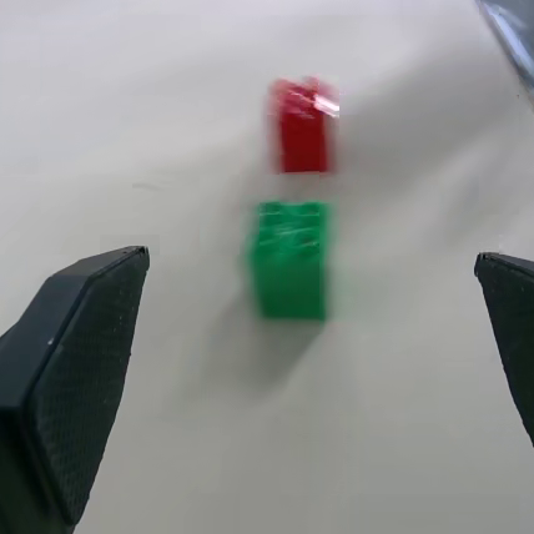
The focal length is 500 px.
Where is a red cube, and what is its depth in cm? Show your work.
Location: (302, 125)
Endpoints: (304, 79), (304, 172)
Span in the image = 172 - 79 = 93 px
Physical span ≈ 5.1 cm
Depth = focal length · physical span / span in the image = 500 · 5.1 / 93 = 27.4 cm
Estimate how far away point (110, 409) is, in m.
0.08
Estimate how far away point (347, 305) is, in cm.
21.0
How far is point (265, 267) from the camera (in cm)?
18.9
